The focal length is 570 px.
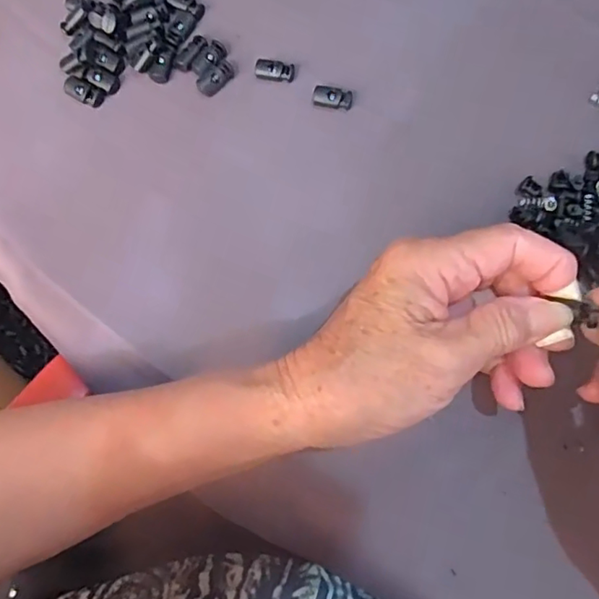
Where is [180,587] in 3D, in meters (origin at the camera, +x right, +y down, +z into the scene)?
(-0.060, 0.146, 0.294)

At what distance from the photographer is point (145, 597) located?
291mm

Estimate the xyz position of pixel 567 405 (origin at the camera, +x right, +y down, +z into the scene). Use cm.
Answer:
(12.6, 5.0, 26.9)

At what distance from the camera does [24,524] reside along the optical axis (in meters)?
0.23

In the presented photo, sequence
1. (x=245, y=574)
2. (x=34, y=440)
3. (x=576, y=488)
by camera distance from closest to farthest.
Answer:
1. (x=34, y=440)
2. (x=576, y=488)
3. (x=245, y=574)

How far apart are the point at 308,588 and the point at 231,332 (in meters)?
0.14

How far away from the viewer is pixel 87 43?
0.32 metres

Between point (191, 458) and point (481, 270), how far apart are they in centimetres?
13.7

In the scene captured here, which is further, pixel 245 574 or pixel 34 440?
pixel 245 574

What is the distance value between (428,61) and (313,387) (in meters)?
0.20

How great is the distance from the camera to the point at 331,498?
272 mm

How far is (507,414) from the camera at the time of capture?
0.888ft

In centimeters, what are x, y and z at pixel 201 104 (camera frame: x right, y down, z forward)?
(-5.3, -10.6, 31.2)

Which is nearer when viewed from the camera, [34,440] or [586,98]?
[34,440]

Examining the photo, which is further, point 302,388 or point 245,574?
point 245,574

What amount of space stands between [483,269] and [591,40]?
17.7cm

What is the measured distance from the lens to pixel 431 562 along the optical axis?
25.8 cm

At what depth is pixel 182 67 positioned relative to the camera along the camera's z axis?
12.40 inches

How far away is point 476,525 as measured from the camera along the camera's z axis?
0.26 metres

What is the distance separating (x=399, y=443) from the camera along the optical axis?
0.27 m

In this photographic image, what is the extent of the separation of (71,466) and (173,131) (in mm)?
177

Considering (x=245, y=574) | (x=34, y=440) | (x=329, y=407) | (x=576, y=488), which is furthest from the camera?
(x=245, y=574)

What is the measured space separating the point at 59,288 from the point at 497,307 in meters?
0.21
